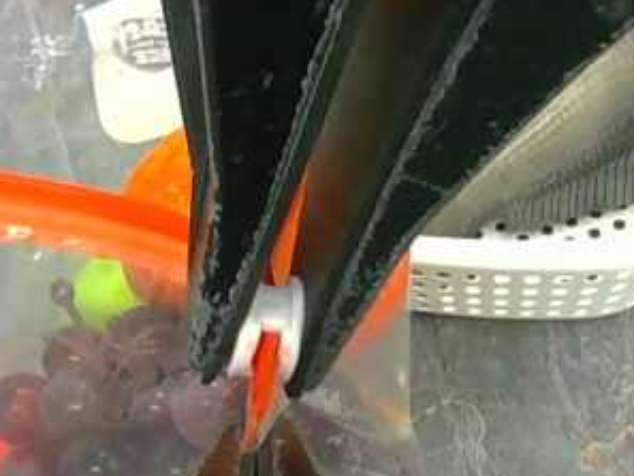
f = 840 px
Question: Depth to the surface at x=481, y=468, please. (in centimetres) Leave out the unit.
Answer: 34.7

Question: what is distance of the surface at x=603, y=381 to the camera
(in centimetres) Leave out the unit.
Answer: 36.2

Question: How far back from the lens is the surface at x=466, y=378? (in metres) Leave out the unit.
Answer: 0.373

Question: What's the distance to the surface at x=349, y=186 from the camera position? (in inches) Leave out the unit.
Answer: 4.0

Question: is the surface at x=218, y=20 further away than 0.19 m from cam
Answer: No.

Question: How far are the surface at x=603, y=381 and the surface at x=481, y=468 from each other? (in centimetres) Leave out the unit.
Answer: 6.6

